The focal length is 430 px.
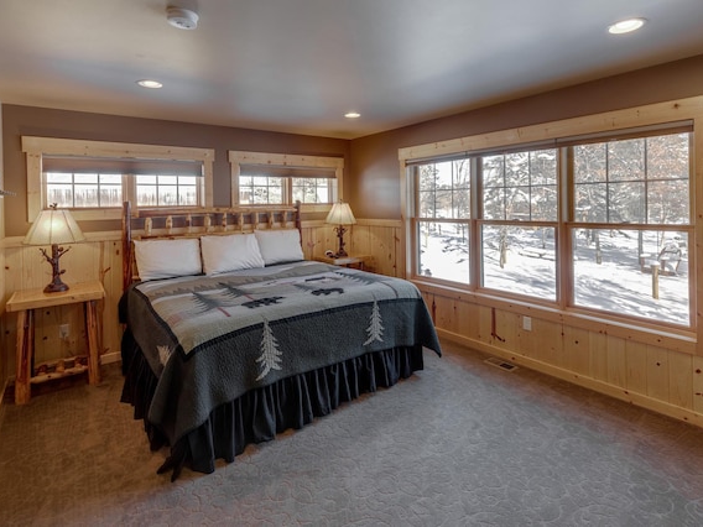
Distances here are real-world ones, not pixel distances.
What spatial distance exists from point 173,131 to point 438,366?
335 cm

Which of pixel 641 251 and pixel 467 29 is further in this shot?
pixel 641 251

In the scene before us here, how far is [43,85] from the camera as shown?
3.09 metres

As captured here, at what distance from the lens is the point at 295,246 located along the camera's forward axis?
4.62 m

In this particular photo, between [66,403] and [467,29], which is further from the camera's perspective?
[66,403]

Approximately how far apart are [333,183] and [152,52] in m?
3.16

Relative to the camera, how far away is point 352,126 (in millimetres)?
4751

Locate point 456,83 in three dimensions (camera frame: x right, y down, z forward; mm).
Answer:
(773, -1327, 3164)

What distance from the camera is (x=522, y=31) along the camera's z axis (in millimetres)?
2251

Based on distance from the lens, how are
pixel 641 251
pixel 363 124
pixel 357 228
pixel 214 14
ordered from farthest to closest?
pixel 357 228
pixel 363 124
pixel 641 251
pixel 214 14

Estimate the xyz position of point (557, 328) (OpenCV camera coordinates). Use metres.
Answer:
(1.66, 0.52, 3.43)

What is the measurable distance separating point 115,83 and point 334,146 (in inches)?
110

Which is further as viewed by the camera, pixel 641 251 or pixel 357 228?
pixel 357 228

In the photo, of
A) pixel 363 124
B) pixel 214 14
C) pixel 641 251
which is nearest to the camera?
pixel 214 14

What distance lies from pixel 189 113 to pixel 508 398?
11.8 ft

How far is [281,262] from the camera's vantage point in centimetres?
448

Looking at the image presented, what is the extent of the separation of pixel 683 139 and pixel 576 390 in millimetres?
1861

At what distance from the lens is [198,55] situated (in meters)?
2.54

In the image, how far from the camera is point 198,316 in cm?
261

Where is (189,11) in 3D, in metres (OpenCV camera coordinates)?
(-0.72, -1.12, 1.94)

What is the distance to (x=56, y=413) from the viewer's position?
119 inches

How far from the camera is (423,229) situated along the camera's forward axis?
4744 mm

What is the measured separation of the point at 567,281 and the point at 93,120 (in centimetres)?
426
